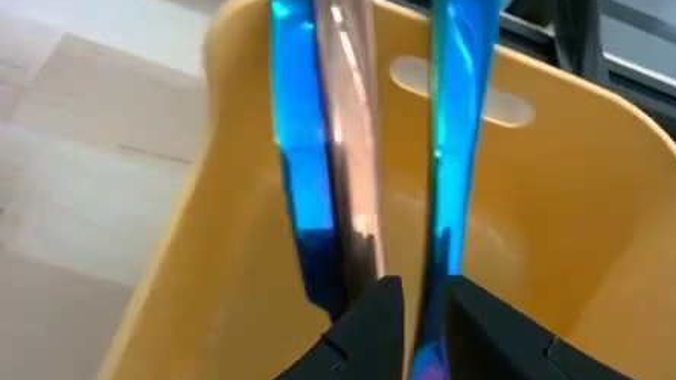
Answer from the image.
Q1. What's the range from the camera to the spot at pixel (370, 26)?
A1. About 134 mm

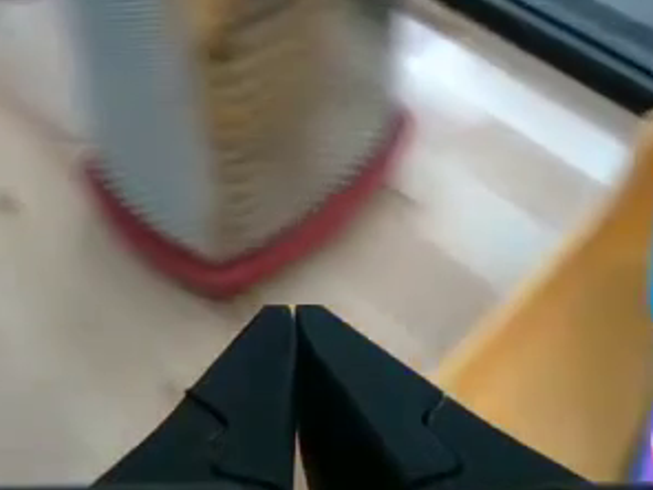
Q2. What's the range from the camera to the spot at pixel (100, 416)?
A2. About 299 mm

